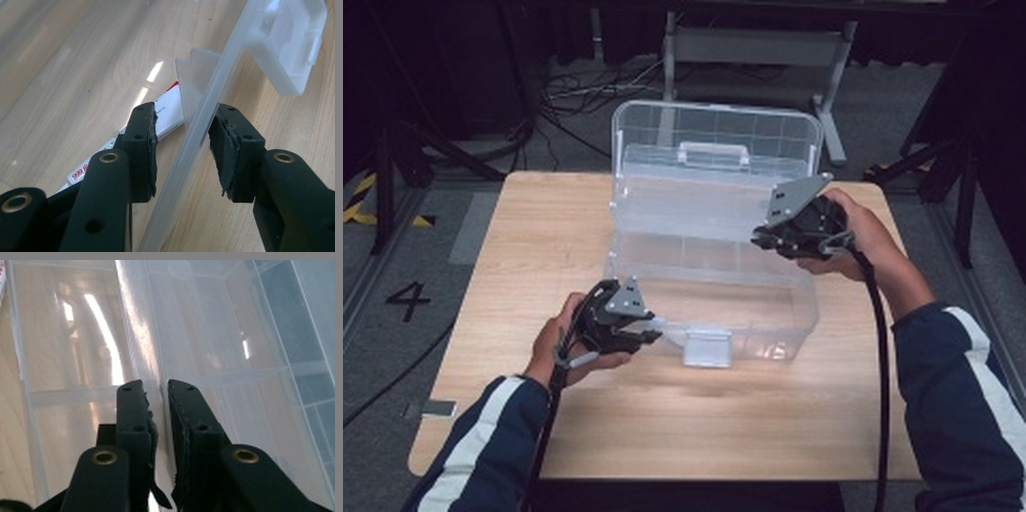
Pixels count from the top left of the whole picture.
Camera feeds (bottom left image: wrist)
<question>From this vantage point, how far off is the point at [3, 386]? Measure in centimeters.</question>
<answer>25.7 centimeters from the camera.</answer>
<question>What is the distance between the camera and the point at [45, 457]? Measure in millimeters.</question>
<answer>252 millimeters.</answer>
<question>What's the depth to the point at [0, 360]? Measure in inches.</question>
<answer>Maybe 10.3 inches.</answer>
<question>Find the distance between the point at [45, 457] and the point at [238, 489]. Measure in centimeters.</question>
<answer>My estimate is 22.5 centimeters.</answer>
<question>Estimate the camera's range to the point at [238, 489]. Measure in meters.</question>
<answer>It's roughly 0.064 meters from the lens.</answer>
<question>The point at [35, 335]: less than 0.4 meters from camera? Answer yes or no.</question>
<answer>yes</answer>
